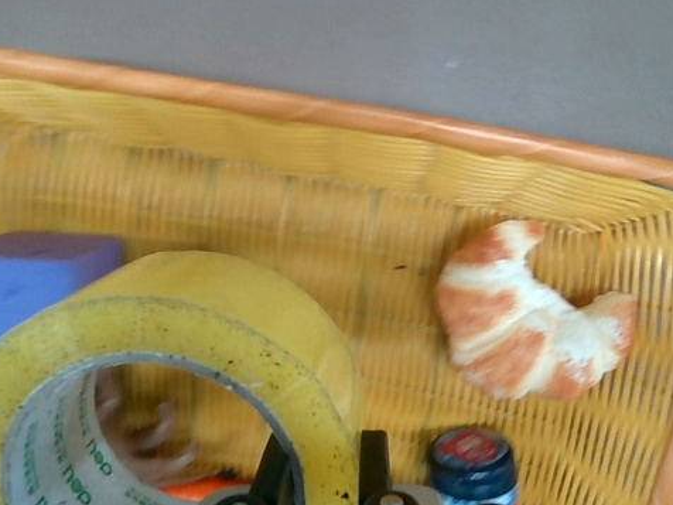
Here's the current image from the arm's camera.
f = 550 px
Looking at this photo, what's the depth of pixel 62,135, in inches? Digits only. 11.5
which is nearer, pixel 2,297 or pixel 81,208 pixel 2,297
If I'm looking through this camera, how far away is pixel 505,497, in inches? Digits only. 11.0
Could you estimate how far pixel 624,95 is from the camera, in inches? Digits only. 11.0
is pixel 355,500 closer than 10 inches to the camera Yep.
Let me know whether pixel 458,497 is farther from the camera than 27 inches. Nope.
